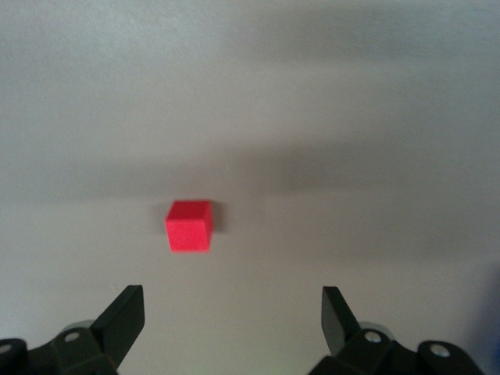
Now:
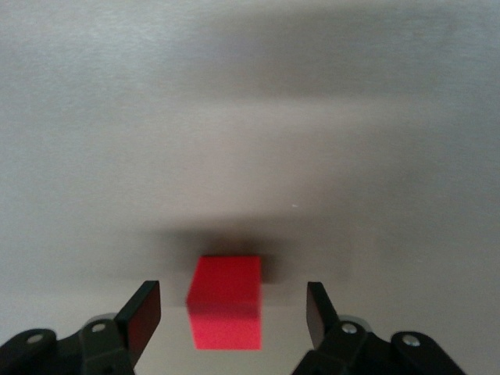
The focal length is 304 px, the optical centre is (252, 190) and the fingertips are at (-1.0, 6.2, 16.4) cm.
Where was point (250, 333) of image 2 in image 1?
[202, 241]
